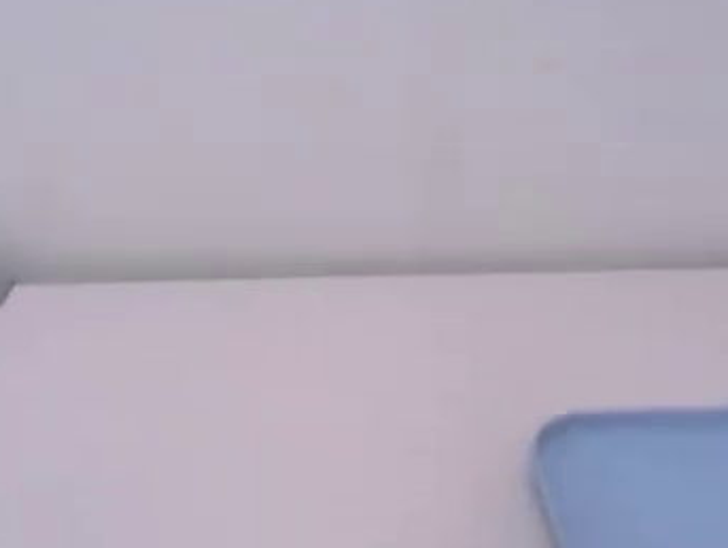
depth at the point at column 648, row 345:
20.0 inches
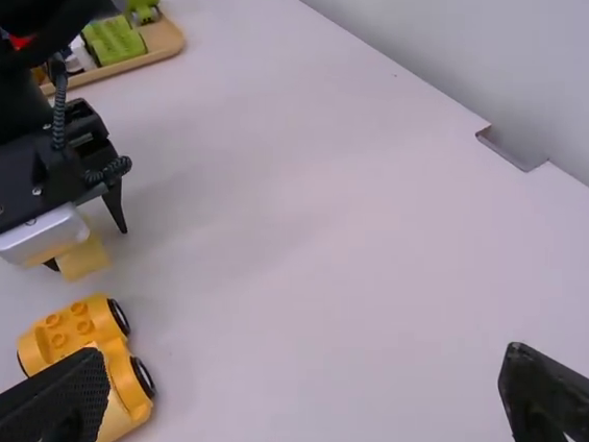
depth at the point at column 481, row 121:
16.4 inches
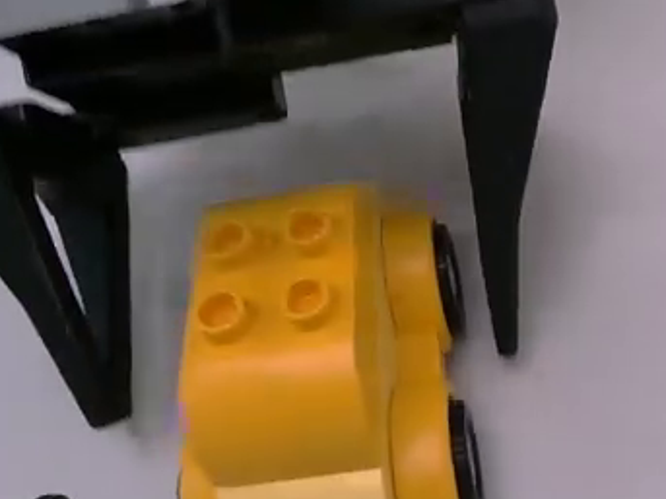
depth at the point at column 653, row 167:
8.1 inches
